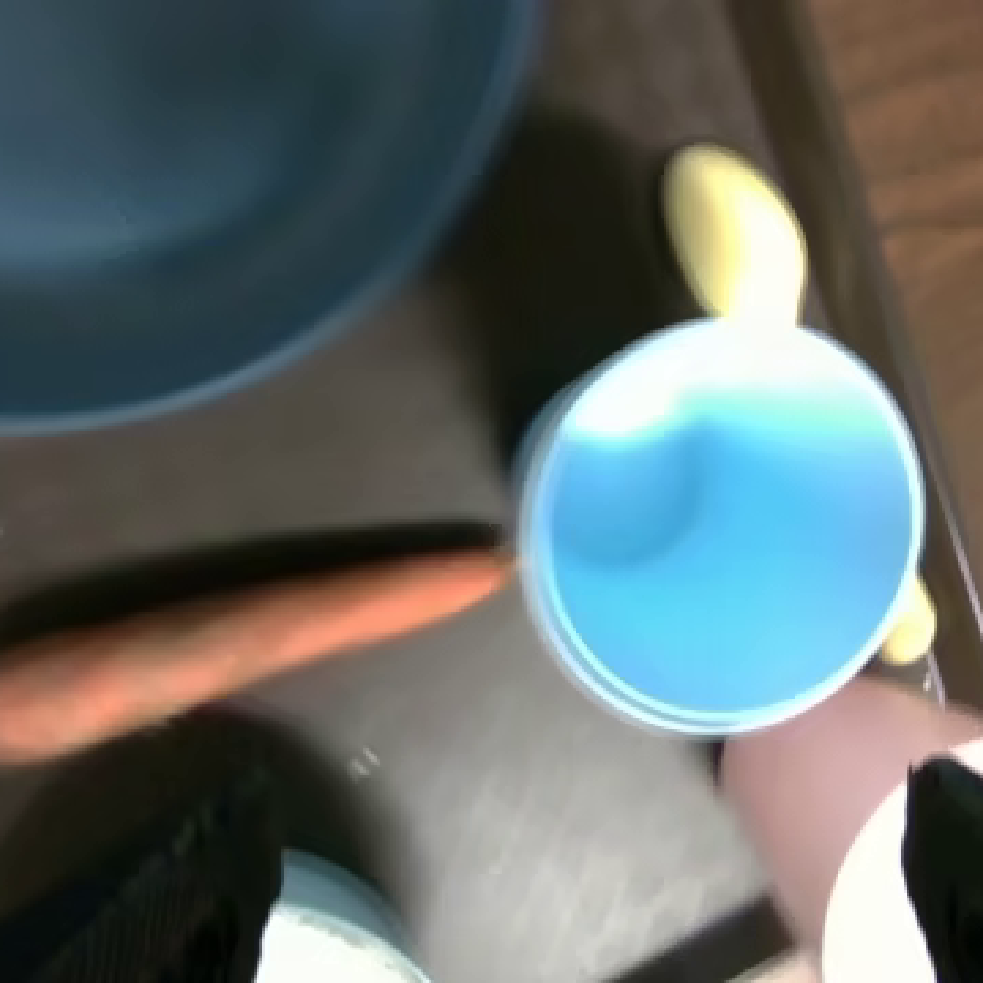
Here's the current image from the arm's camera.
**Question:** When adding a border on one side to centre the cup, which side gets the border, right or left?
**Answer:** Right

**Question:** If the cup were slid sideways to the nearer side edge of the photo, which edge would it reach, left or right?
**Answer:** Right

